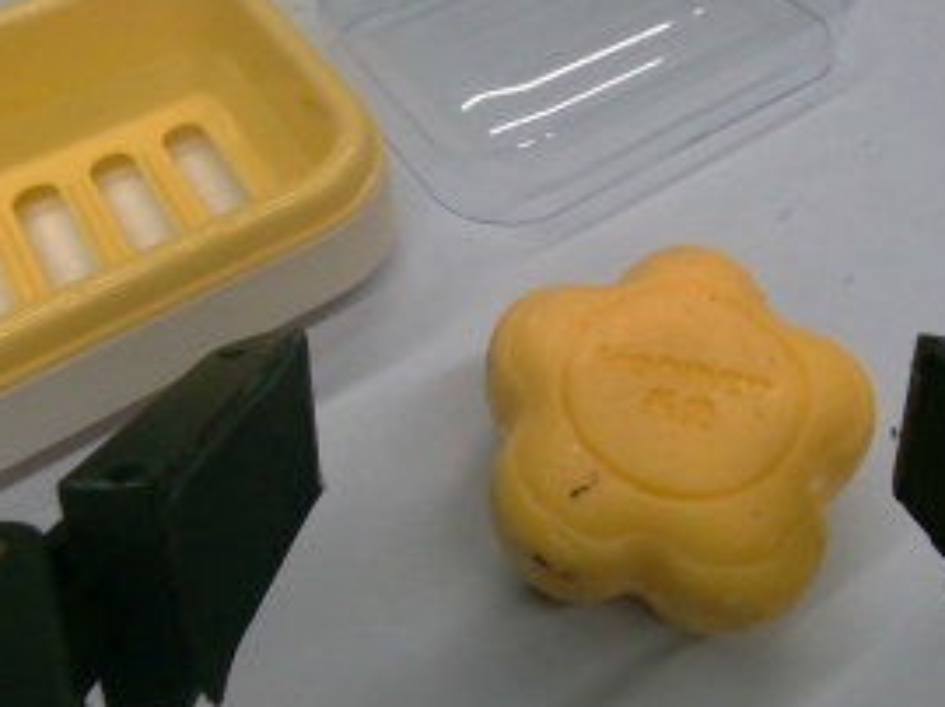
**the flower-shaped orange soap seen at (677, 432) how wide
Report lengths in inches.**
2.3 in

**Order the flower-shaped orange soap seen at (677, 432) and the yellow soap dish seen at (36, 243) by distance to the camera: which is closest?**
the flower-shaped orange soap

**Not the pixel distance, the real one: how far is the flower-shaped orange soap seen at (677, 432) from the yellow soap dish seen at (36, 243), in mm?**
146 mm

